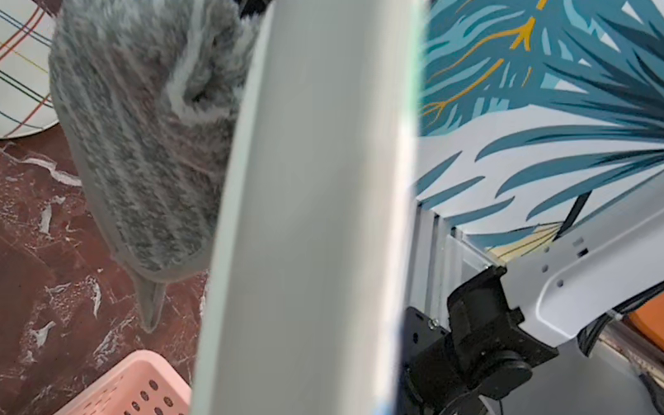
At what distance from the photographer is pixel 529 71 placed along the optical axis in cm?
76.8

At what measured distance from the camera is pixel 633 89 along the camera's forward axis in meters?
0.772

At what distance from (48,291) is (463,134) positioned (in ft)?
1.907

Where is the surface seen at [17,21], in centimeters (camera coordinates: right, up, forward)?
(-35.6, 20.3, 59.5)

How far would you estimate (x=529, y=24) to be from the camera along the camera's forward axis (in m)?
0.741

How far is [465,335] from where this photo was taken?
0.552 m

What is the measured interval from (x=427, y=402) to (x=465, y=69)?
1.282ft

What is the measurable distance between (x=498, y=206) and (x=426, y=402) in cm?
36.6

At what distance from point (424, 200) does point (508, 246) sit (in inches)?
5.51

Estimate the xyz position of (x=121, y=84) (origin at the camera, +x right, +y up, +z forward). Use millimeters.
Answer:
(-68, 37, 174)

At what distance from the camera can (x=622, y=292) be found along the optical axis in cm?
49.7

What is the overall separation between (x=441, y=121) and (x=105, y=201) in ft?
2.149

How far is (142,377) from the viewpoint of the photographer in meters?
0.355

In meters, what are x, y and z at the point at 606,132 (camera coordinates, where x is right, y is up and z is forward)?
(0.313, 0.076, 0.803)

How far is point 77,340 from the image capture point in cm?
41.1

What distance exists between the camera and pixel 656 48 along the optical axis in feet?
2.442

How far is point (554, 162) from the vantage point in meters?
0.831
